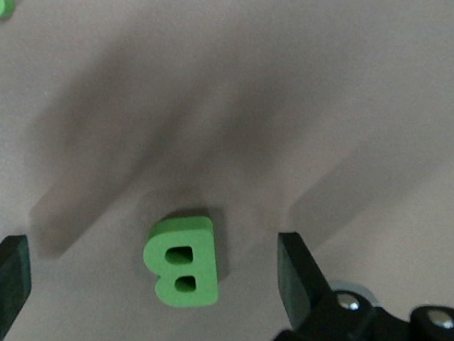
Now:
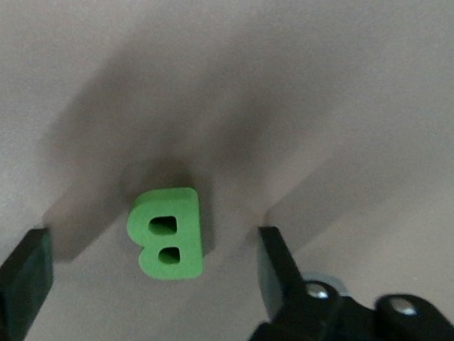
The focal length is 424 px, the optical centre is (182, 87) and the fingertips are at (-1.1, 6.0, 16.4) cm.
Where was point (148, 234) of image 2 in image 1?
[164, 263]
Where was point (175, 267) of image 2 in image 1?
[191, 294]
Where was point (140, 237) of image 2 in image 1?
[156, 266]
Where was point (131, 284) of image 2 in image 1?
[147, 310]
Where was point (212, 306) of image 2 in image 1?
[227, 330]
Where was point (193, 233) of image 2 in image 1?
[209, 262]
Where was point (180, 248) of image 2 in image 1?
[196, 277]
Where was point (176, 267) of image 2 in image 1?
[192, 294]
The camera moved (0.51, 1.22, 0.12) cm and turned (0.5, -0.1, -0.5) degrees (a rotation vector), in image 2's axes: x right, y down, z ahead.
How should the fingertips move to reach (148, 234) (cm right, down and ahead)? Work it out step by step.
In image 1: (164, 263)
Lens distortion: small
With the camera's turn undone = (164, 263) rotated by (-0.5, 0.1, 0.5) degrees = (163, 267)
Parallax in y = 267 - 234 = 33 px
Pixels from centre = 267 - 87 = 180 px
Depth = (focal length * move down - pixels from centre * move ahead) / parallax = (424 * 1.22 - 180 * 0.12) / 33 = (517.28 - 21.6) / 33 = 495.68 / 33 = 15.0 cm
Right of the camera = (x - centre x) * depth / focal length = (148 - 182) * 15.0 / 424 = -1.2 cm
Down from the camera = (y - centre y) * depth / focal length = (234 - 87) * 15.0 / 424 = 5.2 cm
From the fingertips = (right, down, depth) - fingertips = (-1.2, 5.2, 15.0) - (-1.1, 6.0, 16.4) = (-0.1, -0.8, -1.4) cm
Is that point where the fingertips would close? yes
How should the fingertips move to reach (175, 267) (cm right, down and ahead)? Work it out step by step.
In image 1: (191, 294)
Lens distortion: small
With the camera's turn undone = (191, 294) rotated by (-0.5, 0.1, 0.5) degrees = (190, 299)
Parallax in y = 299 - 267 = 32 px
Pixels from centre = 299 - 87 = 212 px
Depth = (focal length * move down - pixels from centre * move ahead) / parallax = (424 * 1.22 - 212 * 0.12) / 32 = (517.28 - 25.44) / 32 = 491.84 / 32 = 15.4 cm
Right of the camera = (x - centre x) * depth / focal length = (175 - 182) * 15.4 / 424 = -0.3 cm
Down from the camera = (y - centre y) * depth / focal length = (267 - 87) * 15.4 / 424 = 6.5 cm
From the fingertips = (right, down, depth) - fingertips = (-0.3, 6.5, 15.4) - (-1.1, 6.0, 16.4) = (0.8, 0.5, -1.0) cm
Is that point where the fingertips would close? yes
